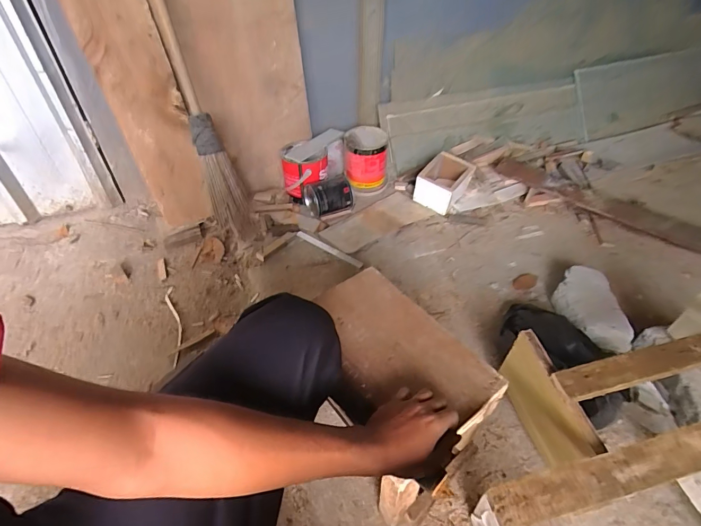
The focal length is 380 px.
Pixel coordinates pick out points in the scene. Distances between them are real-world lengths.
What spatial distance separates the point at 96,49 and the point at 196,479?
1.08 m

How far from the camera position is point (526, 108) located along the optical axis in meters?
1.50

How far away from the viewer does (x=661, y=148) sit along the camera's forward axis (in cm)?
157.7

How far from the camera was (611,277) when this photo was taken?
39.88 inches

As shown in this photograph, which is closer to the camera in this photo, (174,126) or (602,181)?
(174,126)

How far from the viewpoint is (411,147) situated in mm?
1411

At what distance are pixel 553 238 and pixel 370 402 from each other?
0.87m

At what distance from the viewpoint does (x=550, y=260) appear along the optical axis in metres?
1.08

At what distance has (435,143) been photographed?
4.632 ft

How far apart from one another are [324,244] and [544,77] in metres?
1.25

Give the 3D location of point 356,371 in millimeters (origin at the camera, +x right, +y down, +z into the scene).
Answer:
(9, 166, 581)

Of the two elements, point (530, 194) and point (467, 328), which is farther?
point (530, 194)

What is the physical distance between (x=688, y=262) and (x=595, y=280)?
40.2 centimetres

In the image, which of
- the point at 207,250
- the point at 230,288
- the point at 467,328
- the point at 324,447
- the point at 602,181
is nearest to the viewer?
the point at 324,447

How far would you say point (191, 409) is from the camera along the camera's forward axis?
0.32 meters

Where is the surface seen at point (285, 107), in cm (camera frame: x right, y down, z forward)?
(-21.2, -50.2, 123.0)

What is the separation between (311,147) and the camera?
1.27 metres

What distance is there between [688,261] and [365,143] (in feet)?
3.25

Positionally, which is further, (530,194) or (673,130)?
(673,130)

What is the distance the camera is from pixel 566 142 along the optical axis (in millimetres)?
1528

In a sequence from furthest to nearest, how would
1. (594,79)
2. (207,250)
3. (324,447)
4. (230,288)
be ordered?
(594,79), (207,250), (230,288), (324,447)

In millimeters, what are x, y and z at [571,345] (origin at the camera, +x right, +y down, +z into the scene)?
(451, 168, 776)

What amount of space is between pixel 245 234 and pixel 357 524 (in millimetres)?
813
